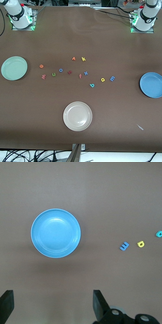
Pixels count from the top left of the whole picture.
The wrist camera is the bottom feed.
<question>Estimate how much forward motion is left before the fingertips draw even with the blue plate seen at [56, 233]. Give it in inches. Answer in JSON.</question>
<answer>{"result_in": 15.6}</answer>
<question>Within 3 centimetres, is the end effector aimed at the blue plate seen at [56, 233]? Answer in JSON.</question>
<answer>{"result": false}</answer>
